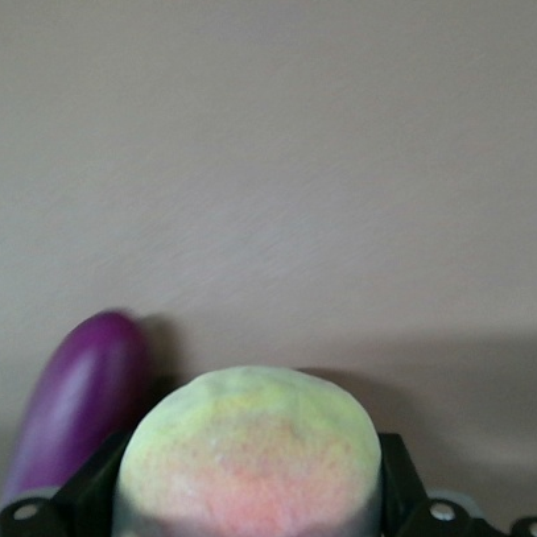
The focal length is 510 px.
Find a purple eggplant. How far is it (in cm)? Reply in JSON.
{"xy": [91, 393], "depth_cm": 15.5}
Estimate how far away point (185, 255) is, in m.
0.189
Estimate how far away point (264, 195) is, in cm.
18.4
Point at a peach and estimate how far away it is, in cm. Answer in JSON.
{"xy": [250, 482], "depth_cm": 11.4}
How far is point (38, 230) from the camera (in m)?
0.203
